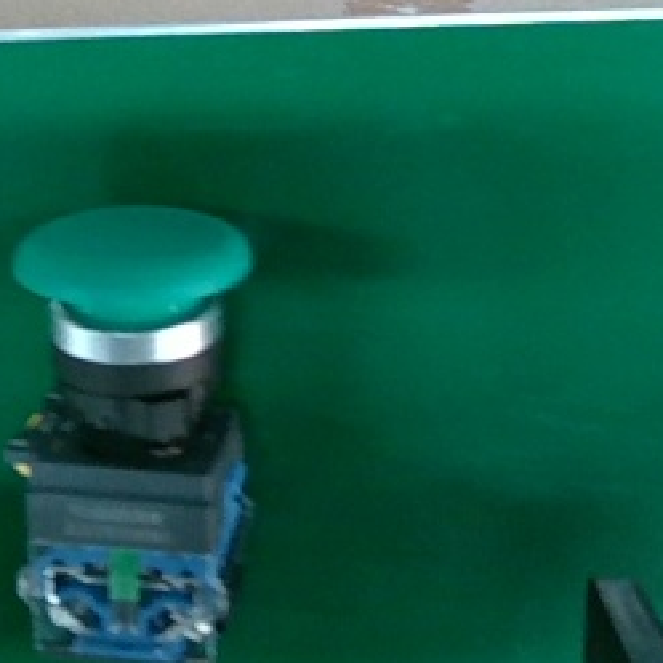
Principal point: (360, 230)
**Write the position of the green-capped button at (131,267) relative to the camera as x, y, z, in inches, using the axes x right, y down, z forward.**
(-1.5, 0.2, 6.9)

